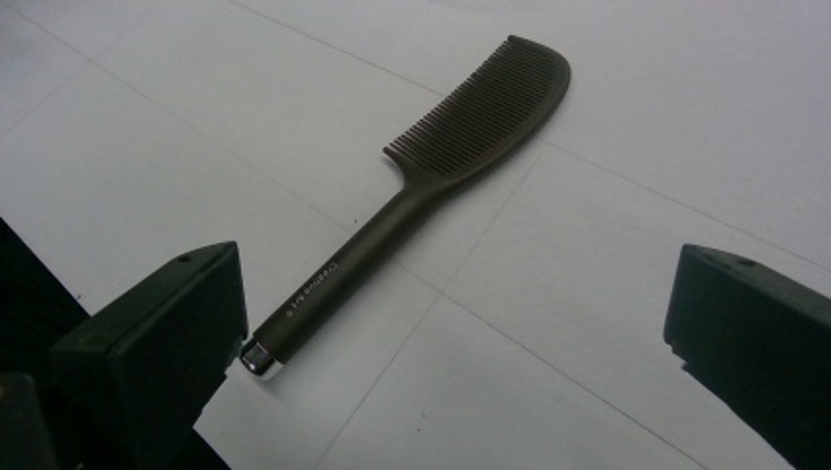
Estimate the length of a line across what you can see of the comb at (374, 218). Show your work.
Real span ≈ 20.3 cm
Opposite edges: (262, 323), (553, 51)
Apparent span = √((553 − 262)² + (323 − 51)²) = 398 px
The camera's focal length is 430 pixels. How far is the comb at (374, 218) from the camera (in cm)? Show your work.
Depth = focal length × real span ÷ apparent span = 430 × 20.3 ÷ 398 = 21.9 cm
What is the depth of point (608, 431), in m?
0.157
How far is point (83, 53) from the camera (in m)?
0.303
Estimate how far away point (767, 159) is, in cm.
18.9
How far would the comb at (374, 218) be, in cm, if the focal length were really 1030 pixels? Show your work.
Depth = focal length × real span ÷ apparent span = 1030 × 20.3 ÷ 398 = 52.5 cm
